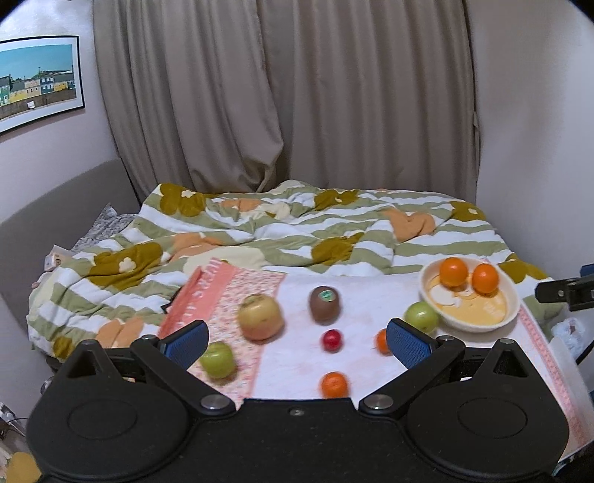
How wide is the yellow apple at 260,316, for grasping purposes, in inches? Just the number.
2.7

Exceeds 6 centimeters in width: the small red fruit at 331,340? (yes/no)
no

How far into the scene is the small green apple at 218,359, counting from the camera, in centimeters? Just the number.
34.6

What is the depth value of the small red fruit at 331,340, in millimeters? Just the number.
383

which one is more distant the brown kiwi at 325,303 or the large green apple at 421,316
brown kiwi

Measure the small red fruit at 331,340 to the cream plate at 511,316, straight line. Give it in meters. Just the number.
0.299

